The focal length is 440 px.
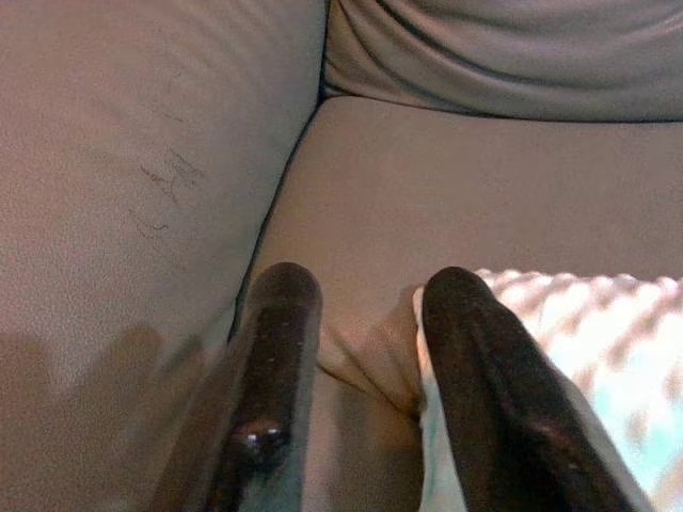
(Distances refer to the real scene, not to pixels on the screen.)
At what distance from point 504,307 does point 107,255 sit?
0.180 meters

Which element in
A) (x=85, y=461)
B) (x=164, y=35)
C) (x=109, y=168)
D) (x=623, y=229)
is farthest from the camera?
(x=623, y=229)

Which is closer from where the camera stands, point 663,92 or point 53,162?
point 53,162

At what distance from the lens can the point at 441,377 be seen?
0.088 m

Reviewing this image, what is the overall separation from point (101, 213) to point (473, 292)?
18.0 centimetres

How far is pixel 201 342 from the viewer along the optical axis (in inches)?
9.34

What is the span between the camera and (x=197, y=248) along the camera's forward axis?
9.54 inches

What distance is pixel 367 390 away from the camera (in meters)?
0.255

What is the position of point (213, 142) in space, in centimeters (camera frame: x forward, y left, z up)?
(26.2, 7.9, 6.8)

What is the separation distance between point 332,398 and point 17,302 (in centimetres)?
15.9

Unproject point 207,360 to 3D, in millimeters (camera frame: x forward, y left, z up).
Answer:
(241, 76, -58)

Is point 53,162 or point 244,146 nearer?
point 53,162

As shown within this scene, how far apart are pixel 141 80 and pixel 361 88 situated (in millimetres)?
244

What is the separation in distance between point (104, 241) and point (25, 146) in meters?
0.053

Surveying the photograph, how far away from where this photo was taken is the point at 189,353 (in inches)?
8.99

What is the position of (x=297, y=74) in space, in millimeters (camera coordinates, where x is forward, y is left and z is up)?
(356, 39, 148)

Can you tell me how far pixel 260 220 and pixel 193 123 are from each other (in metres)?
0.082

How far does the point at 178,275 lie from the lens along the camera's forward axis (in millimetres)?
227

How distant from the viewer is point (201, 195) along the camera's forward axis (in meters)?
0.247

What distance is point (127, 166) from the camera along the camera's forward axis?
21.5 centimetres

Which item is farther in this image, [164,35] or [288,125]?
[288,125]

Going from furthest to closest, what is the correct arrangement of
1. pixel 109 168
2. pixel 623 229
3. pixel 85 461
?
pixel 623 229
pixel 109 168
pixel 85 461

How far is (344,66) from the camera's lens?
433 millimetres
